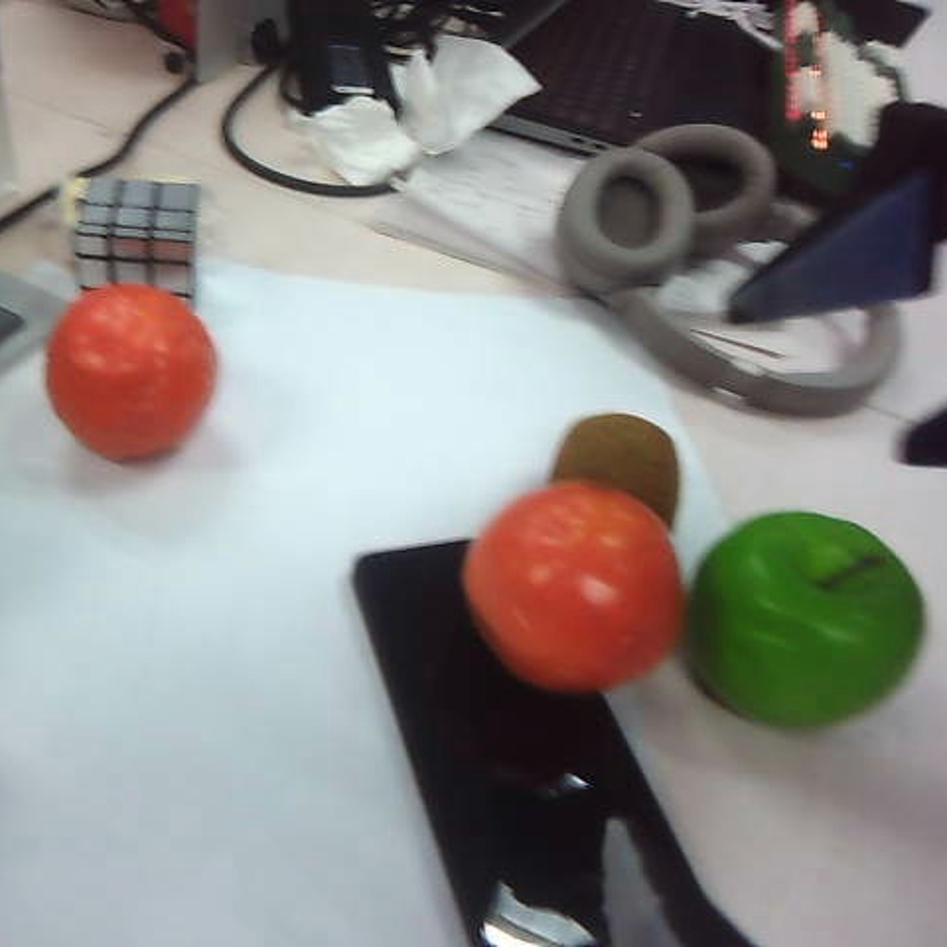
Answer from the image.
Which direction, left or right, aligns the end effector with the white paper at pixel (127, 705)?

Left.

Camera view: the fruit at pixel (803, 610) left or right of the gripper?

Right.

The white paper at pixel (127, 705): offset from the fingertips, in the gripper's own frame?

7.2 centimeters left, 15.5 centimeters down, 18.3 centimeters forward.

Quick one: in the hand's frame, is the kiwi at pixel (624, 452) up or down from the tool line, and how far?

9.6 centimeters down.

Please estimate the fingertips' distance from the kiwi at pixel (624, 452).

Approximately 31.4 centimeters.

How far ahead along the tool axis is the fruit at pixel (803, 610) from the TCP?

Approximately 18.9 centimeters.

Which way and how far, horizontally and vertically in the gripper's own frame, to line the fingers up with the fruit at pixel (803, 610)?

16.8 centimeters right, 11.4 centimeters down.

